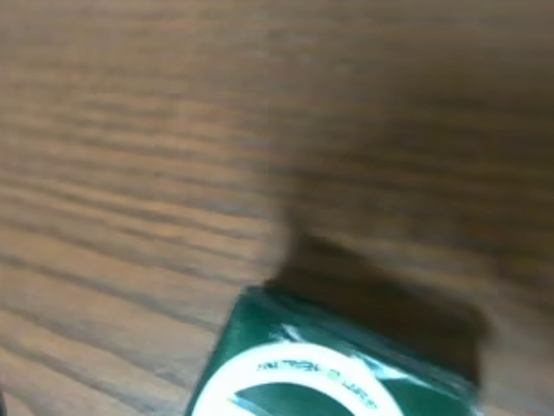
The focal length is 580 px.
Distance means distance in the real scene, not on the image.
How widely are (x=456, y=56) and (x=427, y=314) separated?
0.07 m

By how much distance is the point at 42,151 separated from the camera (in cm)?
19.9

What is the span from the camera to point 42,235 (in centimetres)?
19.5

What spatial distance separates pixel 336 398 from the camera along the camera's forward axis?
128 mm

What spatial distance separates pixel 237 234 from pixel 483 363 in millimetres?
76

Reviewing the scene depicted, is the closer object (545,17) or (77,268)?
(545,17)

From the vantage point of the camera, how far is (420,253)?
0.524 ft

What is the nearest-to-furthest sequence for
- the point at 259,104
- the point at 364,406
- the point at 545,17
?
the point at 364,406 → the point at 545,17 → the point at 259,104

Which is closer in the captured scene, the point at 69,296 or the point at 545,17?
the point at 545,17

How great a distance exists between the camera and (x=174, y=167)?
184mm

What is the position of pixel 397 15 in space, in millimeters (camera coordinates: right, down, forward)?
(35, -56, 169)

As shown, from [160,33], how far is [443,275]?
11.8 cm

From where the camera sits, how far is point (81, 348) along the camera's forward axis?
7.33 inches

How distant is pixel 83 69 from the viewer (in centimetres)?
19.8

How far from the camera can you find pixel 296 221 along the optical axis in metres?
0.17

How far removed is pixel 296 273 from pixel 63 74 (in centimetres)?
10.8

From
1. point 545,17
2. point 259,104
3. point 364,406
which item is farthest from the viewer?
point 259,104

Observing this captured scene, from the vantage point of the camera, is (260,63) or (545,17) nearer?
(545,17)

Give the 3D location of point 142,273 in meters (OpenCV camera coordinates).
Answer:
(-0.042, 0.020, 0.183)

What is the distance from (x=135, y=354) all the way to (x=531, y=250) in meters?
0.12

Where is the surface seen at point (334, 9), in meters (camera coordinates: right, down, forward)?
(0.017, -0.060, 0.174)

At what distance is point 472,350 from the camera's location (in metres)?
0.15

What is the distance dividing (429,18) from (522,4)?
0.03 metres
